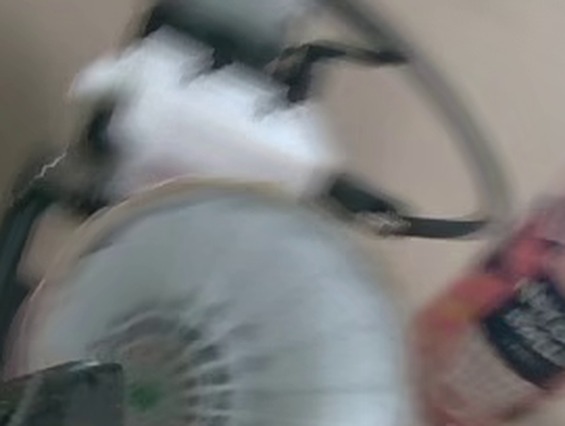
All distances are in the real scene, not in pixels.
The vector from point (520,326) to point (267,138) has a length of 0.14 m.
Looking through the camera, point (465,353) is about 0.33 m away.
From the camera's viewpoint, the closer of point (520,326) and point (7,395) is point (7,395).
